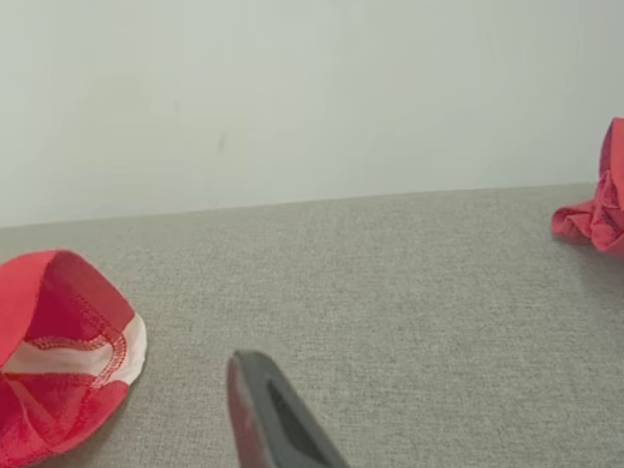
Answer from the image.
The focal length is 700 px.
In this photo, of the spot at <24, 89> and the spot at <367, 225>, the more distant one is the spot at <24, 89>.
In this photo, of the spot at <428, 270> and the spot at <256, 12>, the more distant one is the spot at <256, 12>.
In this photo, of the spot at <527, 368> and the spot at <279, 34>, the more distant one is the spot at <279, 34>.
From where the picture was taken, the spot at <399, 314> is about 31.9 cm away.
The distance from the spot at <24, 89> to the spot at <428, 270> is 41.1 cm.
The spot at <256, 12> and the spot at <527, 368> sit about 39.1 cm from each other.
